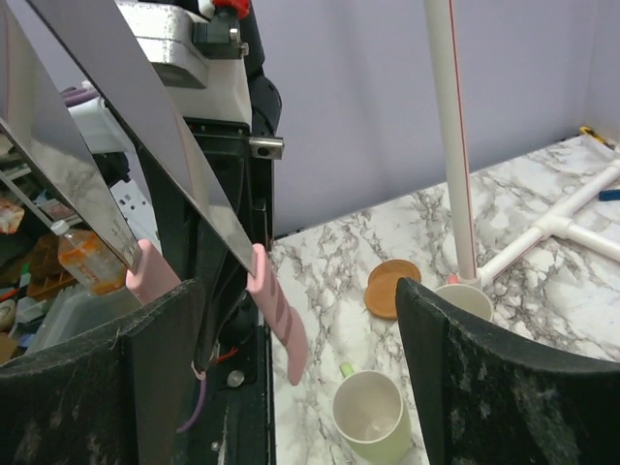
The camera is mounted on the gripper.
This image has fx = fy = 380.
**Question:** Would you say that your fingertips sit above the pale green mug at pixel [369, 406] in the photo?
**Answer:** Yes.

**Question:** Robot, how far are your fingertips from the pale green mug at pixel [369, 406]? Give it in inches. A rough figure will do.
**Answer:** The gap is 15in.

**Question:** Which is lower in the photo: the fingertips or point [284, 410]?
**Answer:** In the photo, point [284, 410] appears lower than the fingertips.

